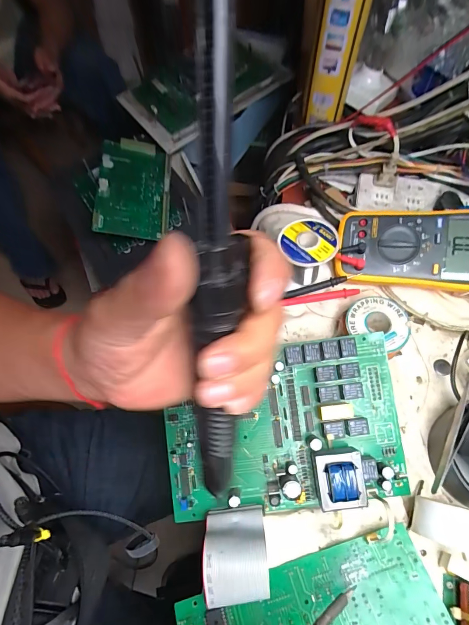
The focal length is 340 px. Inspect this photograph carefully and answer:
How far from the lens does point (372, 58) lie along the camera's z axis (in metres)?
0.567

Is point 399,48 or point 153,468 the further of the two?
point 399,48

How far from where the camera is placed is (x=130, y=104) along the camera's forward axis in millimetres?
765

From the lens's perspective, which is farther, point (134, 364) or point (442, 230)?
point (442, 230)

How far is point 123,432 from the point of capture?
466 mm

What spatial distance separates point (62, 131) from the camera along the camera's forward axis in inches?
51.57

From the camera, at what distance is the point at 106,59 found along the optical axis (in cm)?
98.1

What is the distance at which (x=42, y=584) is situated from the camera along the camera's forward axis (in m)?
0.321

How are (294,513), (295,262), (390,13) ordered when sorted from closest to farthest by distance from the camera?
(294,513) → (295,262) → (390,13)

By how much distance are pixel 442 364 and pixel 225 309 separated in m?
0.327

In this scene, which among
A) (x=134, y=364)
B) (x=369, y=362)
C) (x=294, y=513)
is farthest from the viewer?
(x=369, y=362)

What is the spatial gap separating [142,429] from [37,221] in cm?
95.3

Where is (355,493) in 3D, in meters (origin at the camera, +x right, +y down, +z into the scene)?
(0.105, 0.159, 0.276)

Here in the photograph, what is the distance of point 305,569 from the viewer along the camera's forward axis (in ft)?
0.902

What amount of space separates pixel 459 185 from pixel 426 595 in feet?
1.534

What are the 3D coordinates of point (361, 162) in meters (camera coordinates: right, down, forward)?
(0.175, -0.199, 0.495)

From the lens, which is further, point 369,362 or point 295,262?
point 295,262

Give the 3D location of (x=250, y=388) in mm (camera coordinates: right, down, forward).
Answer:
(8, 40, 169)

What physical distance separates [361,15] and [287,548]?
2.048 ft

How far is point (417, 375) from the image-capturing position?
0.367 metres

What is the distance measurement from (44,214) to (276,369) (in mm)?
1126

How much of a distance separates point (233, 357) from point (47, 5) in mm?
1084

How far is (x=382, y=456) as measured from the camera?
12.30 inches
